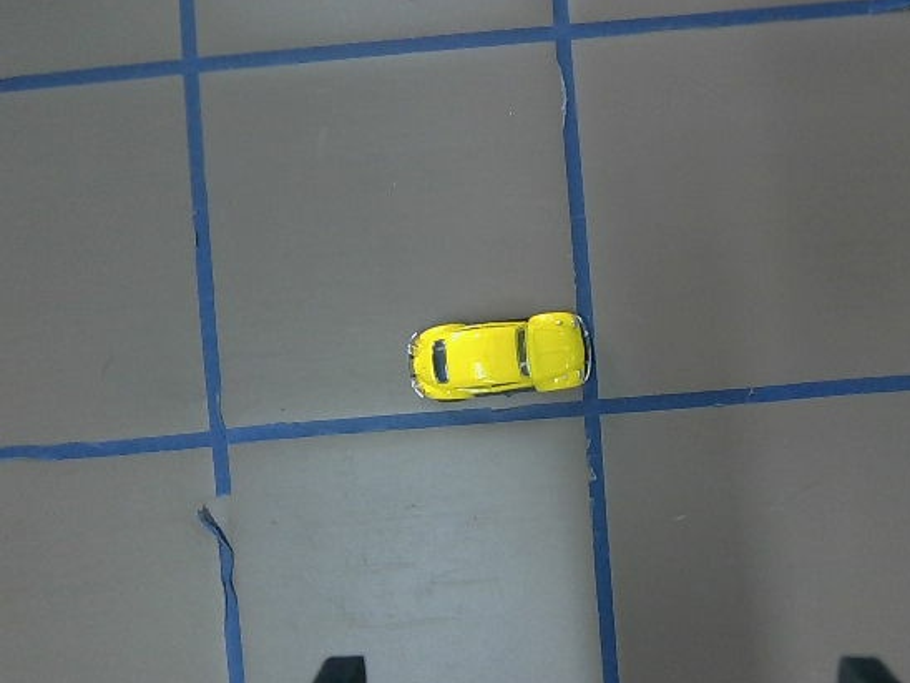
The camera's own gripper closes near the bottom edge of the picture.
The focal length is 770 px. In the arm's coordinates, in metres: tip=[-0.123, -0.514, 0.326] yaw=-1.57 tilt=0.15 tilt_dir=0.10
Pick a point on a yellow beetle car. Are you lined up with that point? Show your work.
Yellow beetle car: at (459, 361)
Going straight down, the gripper lands at: (569, 507)
Gap right in the picture ≈ -0.064 m
Gap up in the picture ≈ 0.091 m
Picture right, in the arm's axes = (cos(yaw), sin(yaw)) = (cos(-1.57), sin(-1.57)) = (0.001, -1.000)
Picture up, in the arm's axes = (-sin(yaw), cos(yaw)) = (1.000, 0.001)
Move = gap right × picture right + gap up × picture up = -0.064 × (0.001, -1.000) + 0.091 × (1.000, 0.001) = (0.091, 0.064) m
Goal = tip + move = (-0.123, -0.514) + (0.091, 0.064) = (-0.032, -0.450) m
Length of the move = √(0.091² + 0.064²) = 0.111 m
Lined up (within 0.02 m)? 0.111 ≥ 0.02, so no
